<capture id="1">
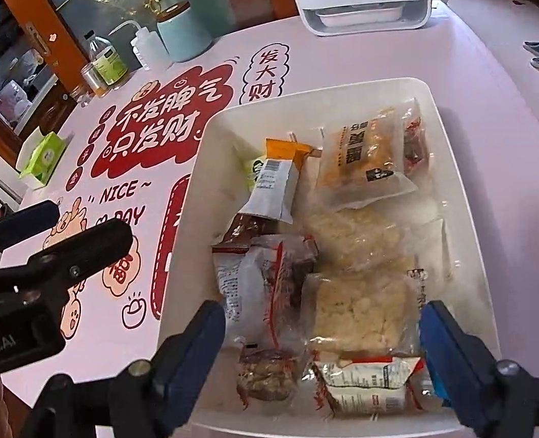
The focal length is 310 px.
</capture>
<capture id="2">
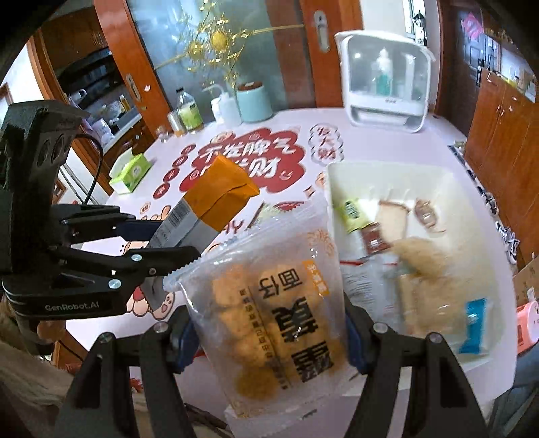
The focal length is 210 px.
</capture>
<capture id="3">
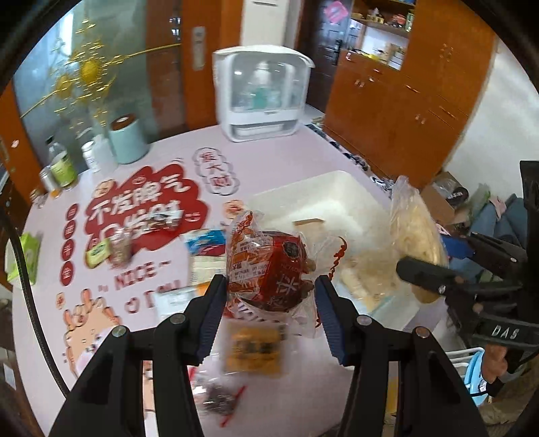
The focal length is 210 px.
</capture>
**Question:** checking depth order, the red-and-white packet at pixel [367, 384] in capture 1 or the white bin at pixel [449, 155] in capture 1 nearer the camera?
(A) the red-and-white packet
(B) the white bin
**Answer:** (A)

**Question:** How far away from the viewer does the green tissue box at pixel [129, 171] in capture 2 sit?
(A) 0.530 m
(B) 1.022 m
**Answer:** (A)

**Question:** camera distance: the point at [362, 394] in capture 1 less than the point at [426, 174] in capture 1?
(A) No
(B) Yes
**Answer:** (B)

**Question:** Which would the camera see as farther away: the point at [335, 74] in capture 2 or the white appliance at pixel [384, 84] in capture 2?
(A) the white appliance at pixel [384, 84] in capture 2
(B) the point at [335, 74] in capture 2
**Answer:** (B)

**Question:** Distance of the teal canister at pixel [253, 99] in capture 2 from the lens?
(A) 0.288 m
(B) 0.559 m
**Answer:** (B)

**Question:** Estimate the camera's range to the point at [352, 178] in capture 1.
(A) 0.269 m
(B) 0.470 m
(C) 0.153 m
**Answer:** (A)

